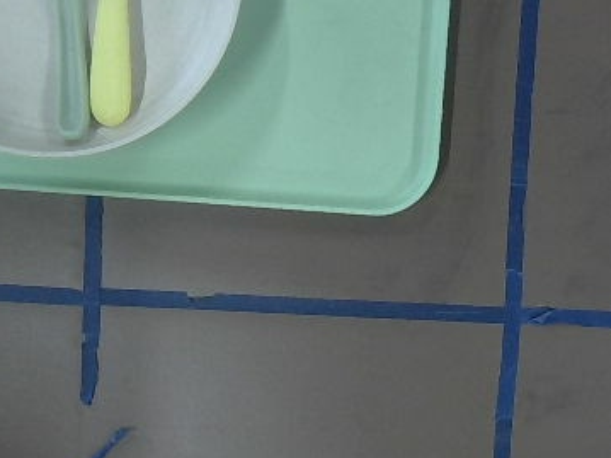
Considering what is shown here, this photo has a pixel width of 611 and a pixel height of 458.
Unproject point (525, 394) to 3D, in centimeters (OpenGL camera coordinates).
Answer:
(13.0, -9.8, -45.3)

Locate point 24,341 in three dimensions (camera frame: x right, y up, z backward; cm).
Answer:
(-16.1, -6.5, -47.3)

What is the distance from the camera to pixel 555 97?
0.45 metres

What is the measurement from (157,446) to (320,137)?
0.672 feet

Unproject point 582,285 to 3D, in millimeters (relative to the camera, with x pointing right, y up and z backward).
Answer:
(163, -33, -450)

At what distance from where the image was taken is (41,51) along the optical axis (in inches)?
18.43

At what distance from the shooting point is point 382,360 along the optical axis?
1.507 ft

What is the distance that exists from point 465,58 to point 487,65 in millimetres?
13

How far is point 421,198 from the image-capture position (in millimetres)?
456

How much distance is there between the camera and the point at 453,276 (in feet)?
1.49

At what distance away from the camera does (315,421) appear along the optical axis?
463 millimetres

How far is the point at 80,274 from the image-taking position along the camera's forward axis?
0.47 metres

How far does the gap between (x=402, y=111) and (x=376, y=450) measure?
0.653 ft

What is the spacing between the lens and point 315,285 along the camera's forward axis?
18.16 inches

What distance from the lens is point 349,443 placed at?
18.16 inches

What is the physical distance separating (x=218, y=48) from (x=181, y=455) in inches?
9.28

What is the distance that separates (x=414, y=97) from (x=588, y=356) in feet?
0.60

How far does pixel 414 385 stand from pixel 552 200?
0.445ft
